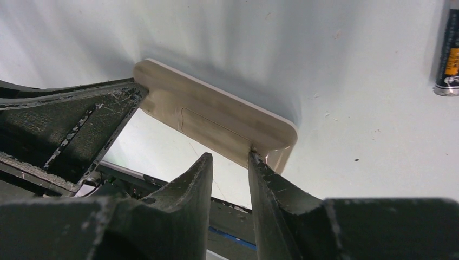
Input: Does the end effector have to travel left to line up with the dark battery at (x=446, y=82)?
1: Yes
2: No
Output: 2
